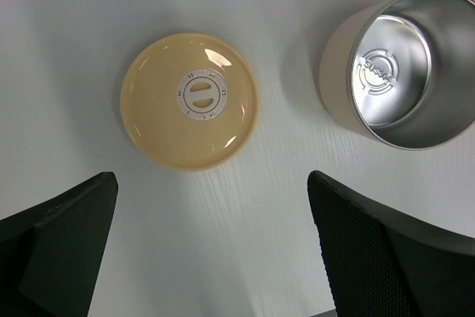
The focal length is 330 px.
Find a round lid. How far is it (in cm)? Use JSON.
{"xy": [190, 98], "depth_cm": 27.5}
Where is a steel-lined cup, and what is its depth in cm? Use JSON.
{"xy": [398, 61], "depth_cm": 29.5}
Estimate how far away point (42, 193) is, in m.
0.287
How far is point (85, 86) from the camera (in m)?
0.274
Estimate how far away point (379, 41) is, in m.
0.290
